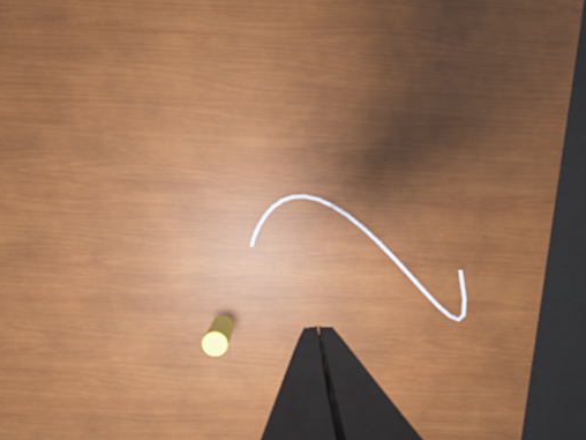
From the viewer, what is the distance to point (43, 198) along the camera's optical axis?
29.0 centimetres

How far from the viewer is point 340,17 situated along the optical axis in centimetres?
27.7

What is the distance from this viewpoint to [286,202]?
29.5 centimetres

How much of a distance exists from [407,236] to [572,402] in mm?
1748

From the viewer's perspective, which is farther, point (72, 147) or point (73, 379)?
point (73, 379)

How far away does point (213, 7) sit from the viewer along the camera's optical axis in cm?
27.3

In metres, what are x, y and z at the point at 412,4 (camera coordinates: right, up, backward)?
(0.115, 0.207, -0.277)

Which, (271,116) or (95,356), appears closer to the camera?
(271,116)

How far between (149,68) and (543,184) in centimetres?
41.4

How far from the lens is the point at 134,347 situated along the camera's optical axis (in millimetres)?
309

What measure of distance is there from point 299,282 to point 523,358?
0.263m

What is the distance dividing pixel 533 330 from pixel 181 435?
406 mm

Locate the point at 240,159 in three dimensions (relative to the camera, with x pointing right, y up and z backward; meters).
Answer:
(-0.053, 0.060, -0.290)

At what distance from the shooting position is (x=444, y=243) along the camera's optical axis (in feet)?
0.996

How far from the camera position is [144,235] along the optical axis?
0.971 feet

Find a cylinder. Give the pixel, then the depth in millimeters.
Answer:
(218,335), 270 millimeters

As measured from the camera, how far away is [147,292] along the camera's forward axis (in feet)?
0.993
